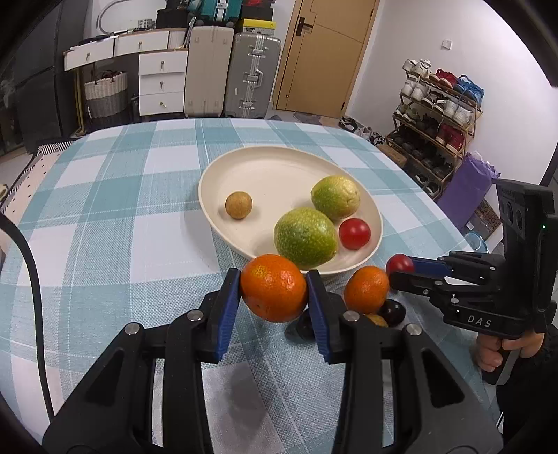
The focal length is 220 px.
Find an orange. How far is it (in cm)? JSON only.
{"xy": [273, 287], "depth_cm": 10.2}
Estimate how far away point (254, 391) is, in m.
0.106
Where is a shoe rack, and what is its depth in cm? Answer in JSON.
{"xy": [439, 115], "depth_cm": 106.7}
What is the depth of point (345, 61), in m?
1.808
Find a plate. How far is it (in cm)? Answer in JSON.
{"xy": [244, 168], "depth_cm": 26.4}
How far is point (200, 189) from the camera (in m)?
0.190
